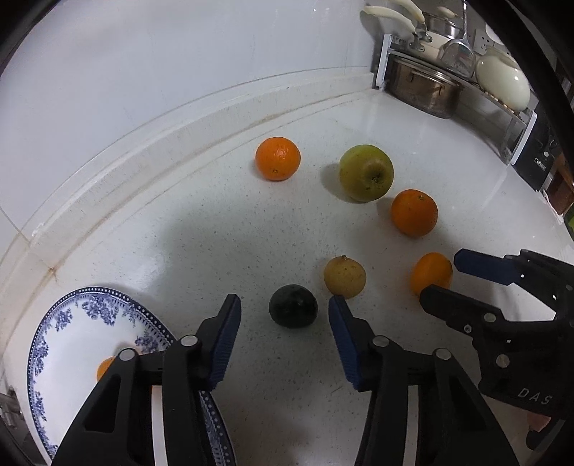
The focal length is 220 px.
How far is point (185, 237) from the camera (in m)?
0.17
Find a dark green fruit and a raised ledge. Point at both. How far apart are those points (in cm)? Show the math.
Dark green fruit: pixel (293, 306), depth ≈ 11.4 cm
Raised ledge: pixel (179, 143), depth ≈ 20.4 cm
Offset in the image plane ≈ 18.7 cm
Depth offset = 20.4 - 11.4 = 9.0 cm
Total distance = sqrt(offset in the image plane^2 + depth offset^2) = sqrt(18.7^2 + 9.0^2) = 20.8 cm
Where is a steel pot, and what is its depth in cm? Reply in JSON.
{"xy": [423, 89], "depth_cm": 32.9}
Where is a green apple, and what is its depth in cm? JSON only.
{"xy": [365, 173], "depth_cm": 15.8}
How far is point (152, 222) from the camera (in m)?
0.18
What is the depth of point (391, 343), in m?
0.07
